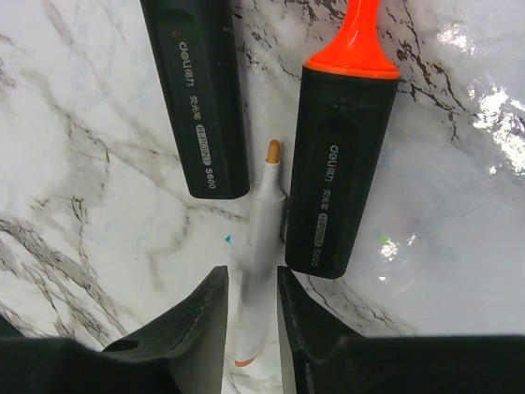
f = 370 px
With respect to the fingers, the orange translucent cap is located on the right.
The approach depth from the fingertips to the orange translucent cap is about 1.6 cm.
